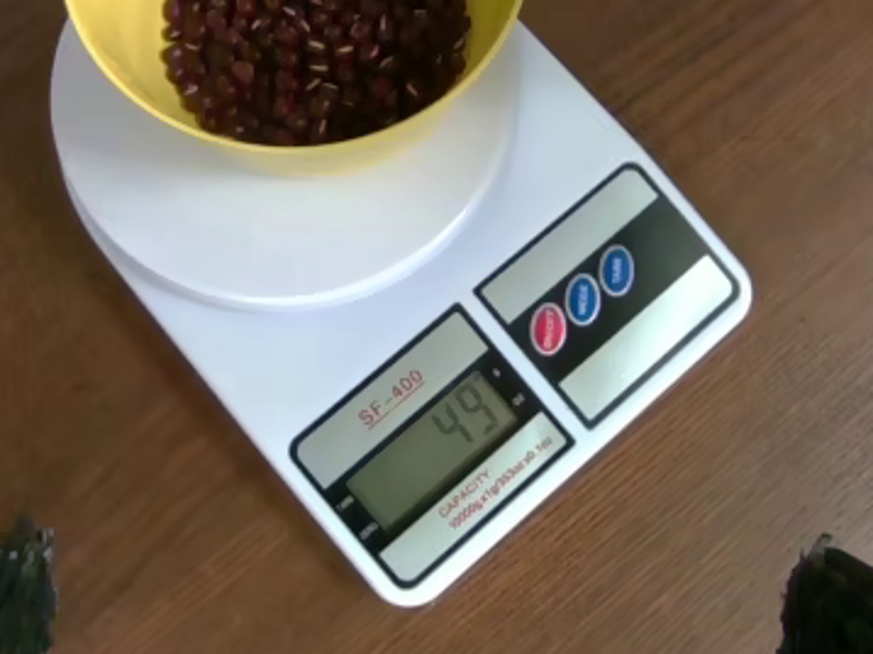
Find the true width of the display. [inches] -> Approx. 0.8 inches.
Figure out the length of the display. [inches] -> Approx. 2.0 inches.
